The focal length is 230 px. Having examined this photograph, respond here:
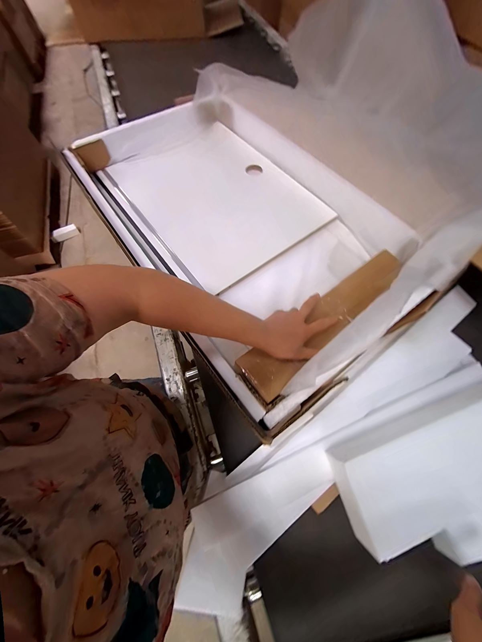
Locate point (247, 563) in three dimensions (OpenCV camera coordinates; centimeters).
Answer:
(1.1, 41.1, 38.8)

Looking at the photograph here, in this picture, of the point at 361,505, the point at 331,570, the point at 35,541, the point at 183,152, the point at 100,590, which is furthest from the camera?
the point at 183,152

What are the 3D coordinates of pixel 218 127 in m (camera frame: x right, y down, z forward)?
(-0.075, -0.646, 0.764)

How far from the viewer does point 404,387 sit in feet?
1.668

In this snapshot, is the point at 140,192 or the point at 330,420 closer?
the point at 330,420

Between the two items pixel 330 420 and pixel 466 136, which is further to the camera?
pixel 466 136

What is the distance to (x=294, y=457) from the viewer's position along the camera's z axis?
0.435 meters

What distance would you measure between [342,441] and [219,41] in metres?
2.172

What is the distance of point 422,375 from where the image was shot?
51.9cm

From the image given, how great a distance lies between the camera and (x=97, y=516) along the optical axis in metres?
0.179

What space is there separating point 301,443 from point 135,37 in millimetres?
2336

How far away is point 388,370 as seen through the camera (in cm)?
52.4

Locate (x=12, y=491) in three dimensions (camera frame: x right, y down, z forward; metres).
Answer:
(-0.135, 0.100, 0.135)

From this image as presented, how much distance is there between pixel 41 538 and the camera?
0.457 feet

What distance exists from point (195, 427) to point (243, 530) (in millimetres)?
199

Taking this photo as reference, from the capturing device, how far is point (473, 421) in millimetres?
411

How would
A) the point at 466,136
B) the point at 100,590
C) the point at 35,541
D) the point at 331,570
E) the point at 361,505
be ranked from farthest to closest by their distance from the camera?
the point at 466,136 > the point at 331,570 > the point at 361,505 > the point at 100,590 > the point at 35,541

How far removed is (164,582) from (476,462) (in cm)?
51.4

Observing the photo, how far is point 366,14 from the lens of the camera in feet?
2.324

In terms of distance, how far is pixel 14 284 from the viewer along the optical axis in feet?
0.592

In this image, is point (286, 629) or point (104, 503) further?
point (286, 629)

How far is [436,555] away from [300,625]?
0.267 m

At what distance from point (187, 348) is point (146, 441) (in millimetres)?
503
